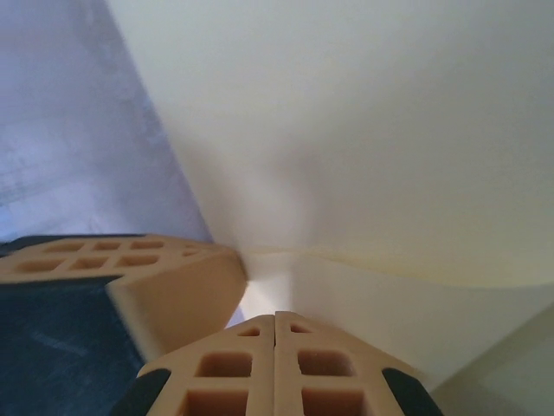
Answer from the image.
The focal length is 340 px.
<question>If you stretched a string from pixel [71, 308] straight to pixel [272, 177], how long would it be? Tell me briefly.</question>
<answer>The estimated distance from pixel [272, 177] to pixel [71, 308] is 5 cm.</answer>
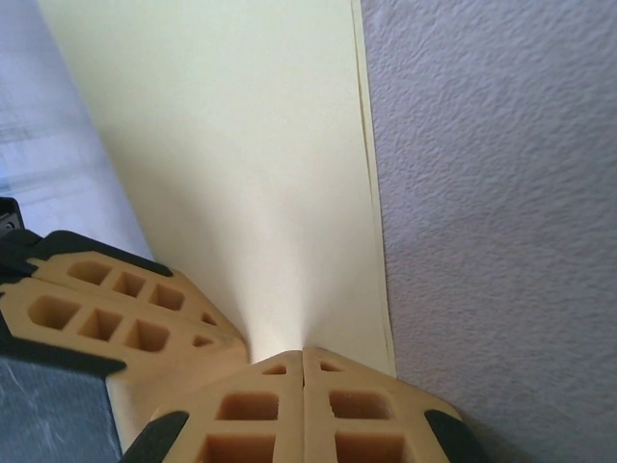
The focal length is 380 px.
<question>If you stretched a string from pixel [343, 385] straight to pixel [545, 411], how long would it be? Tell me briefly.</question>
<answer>The estimated distance from pixel [545, 411] to pixel [343, 385] is 3 cm.</answer>
